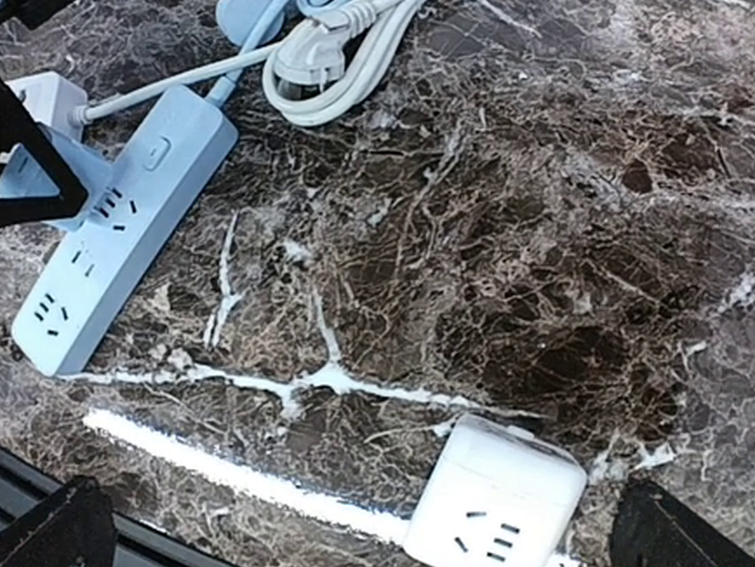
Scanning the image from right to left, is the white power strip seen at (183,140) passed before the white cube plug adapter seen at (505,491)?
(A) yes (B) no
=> (B) no
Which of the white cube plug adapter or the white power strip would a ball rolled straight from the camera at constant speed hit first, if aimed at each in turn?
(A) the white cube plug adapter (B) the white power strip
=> (A) the white cube plug adapter
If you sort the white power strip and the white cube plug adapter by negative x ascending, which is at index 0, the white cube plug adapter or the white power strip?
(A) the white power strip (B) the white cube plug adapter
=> (B) the white cube plug adapter
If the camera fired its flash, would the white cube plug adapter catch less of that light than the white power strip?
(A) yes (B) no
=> (B) no
